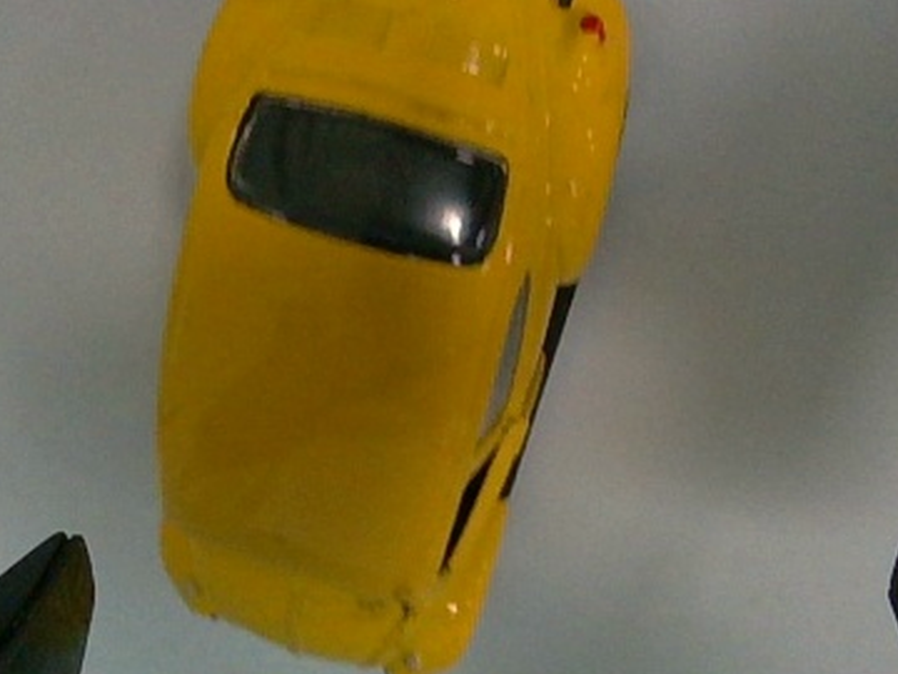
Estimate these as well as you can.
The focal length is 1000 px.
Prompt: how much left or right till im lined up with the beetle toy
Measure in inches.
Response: Left by 0.4 in.

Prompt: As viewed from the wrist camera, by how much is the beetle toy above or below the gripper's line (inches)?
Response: Up by 1.1 in.

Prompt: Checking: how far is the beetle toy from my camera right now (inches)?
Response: 3.5 in.

